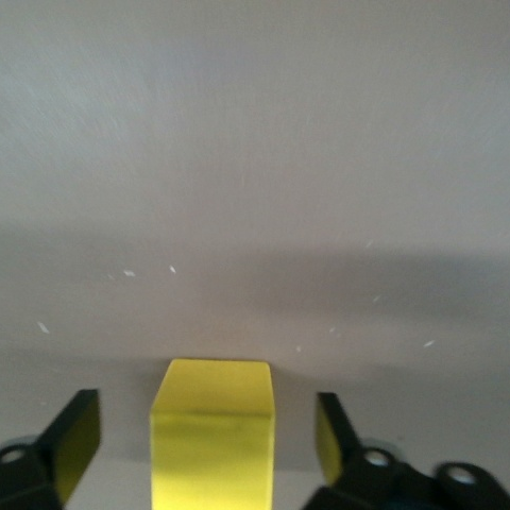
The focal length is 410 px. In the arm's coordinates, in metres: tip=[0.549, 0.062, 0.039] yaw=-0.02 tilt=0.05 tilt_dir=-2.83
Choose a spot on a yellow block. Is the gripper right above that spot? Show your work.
Yellow block: pixel (213, 429)
Spot straight below the gripper: (211, 406)
Gap right in the image ≈ 0.002 m
Gap up in the image ≈ -0.004 m
Image right, in the arm's axes = (cos(yaw), sin(yaw)) = (cos(-0.02), sin(-0.02)) = (1.000, -0.020)
Image up, in the arm's axes = (-sin(yaw), cos(yaw)) = (0.020, 1.000)
Move = gap right * image right + gap up * image up = 0.002 * (1.000, -0.020) + (-0.004) * (0.020, 1.000) = (0.002, -0.004) m
Goal = tip + move = (0.549, 0.062) + (0.002, -0.004) = (0.551, 0.058) m
Length of the move = sqrt(0.002^2 + (-0.004)^2) = 0.004 m
Lined up (within 0.02 m)? 0.004 < 0.02, so yes
